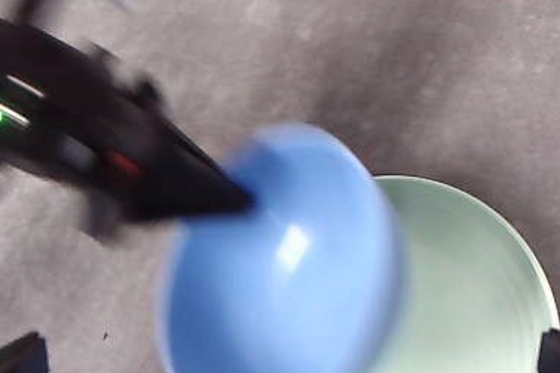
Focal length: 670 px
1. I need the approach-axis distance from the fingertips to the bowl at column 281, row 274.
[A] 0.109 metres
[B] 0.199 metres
[B] 0.199 metres
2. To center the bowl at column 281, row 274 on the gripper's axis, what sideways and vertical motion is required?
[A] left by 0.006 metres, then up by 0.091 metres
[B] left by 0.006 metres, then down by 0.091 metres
[B] left by 0.006 metres, then down by 0.091 metres
